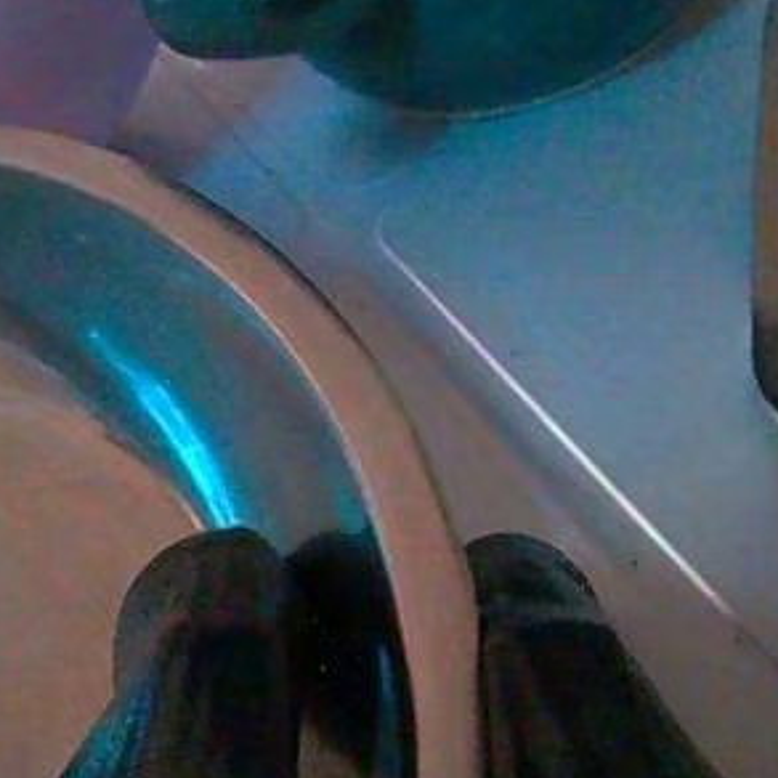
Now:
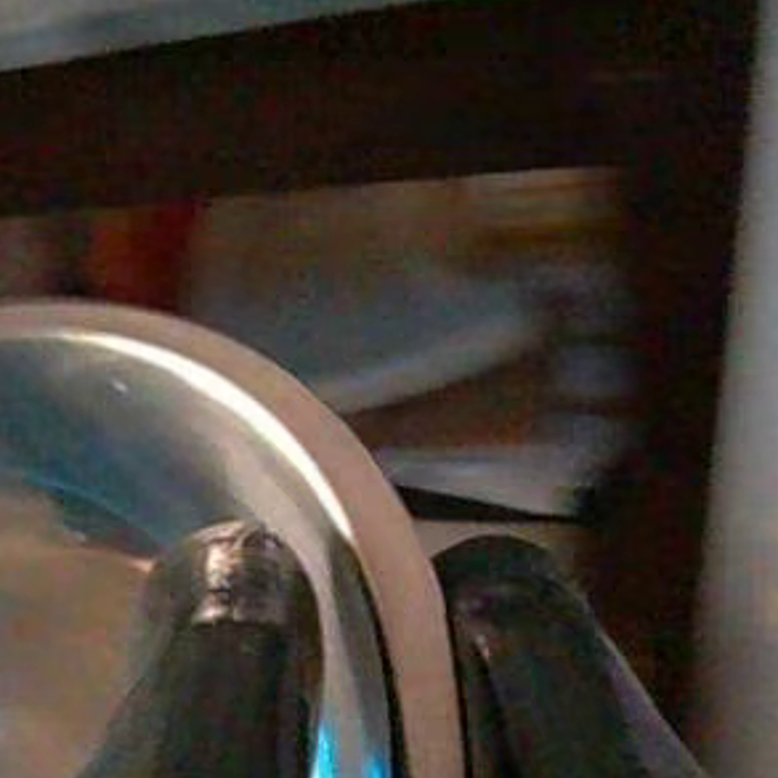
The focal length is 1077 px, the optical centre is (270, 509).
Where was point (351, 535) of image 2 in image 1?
moved
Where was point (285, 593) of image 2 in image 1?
on the gripper
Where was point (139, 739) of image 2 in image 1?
on the gripper
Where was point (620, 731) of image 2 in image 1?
on the gripper
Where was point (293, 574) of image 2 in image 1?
on the gripper
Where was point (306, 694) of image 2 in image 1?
on the gripper
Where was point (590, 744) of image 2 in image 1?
on the gripper
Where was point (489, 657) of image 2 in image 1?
on the gripper
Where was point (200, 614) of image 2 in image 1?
on the gripper
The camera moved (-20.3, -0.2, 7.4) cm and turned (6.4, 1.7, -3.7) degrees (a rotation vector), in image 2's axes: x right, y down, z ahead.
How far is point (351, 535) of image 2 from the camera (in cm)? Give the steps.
Same point in image 1: it moved, so can't triangulate
Estimated depth ≈ 10.1 cm
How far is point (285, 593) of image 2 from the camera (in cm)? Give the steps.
Same point in image 1: it moves with the camera, so can't triangulate
Estimated depth ≈ 8.7 cm
